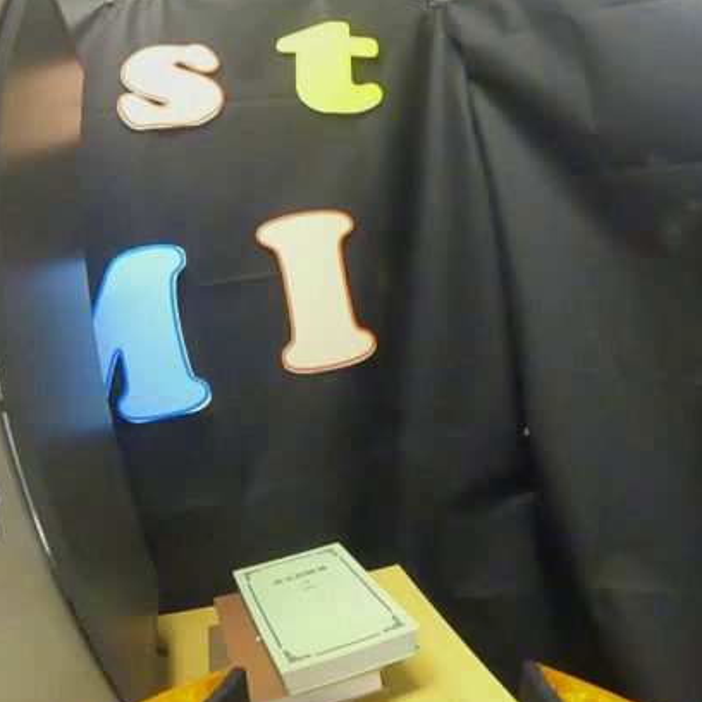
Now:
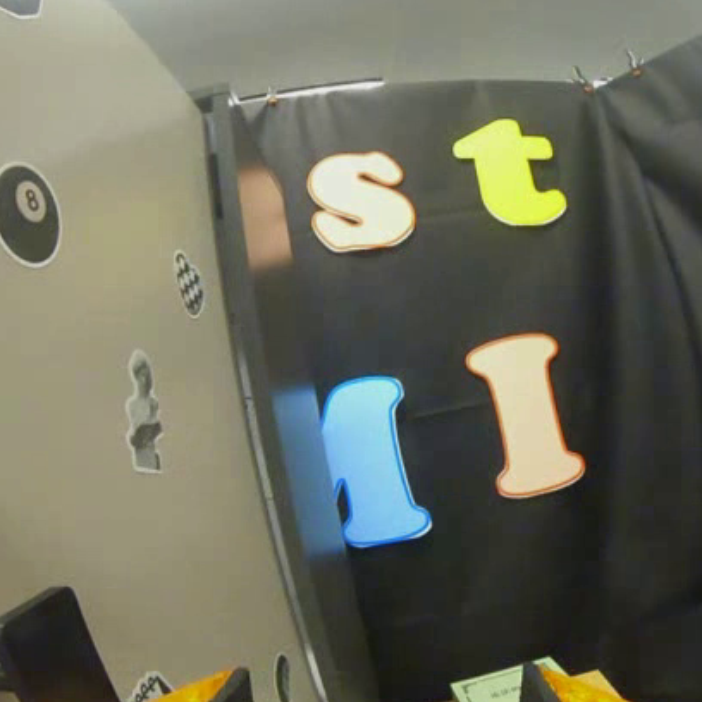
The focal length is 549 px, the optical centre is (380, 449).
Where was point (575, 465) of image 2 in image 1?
[366, 342]
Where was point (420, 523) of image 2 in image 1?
[199, 397]
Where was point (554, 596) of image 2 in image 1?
[345, 480]
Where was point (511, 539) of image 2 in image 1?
[298, 418]
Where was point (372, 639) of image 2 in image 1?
[147, 526]
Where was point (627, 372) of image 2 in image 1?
[424, 255]
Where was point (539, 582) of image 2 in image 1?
[328, 465]
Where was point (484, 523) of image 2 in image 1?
[268, 400]
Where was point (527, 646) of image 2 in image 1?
[315, 532]
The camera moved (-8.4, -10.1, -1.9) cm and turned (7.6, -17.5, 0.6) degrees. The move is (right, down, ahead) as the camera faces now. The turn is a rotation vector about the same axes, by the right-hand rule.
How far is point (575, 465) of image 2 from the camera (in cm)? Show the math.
Same point in image 1: (366, 342)
Lens distortion: too large to triangulate
Depth ≈ 85.6 cm
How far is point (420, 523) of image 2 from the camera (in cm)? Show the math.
Same point in image 1: (199, 397)
Lens distortion: too large to triangulate
Depth ≈ 83.7 cm
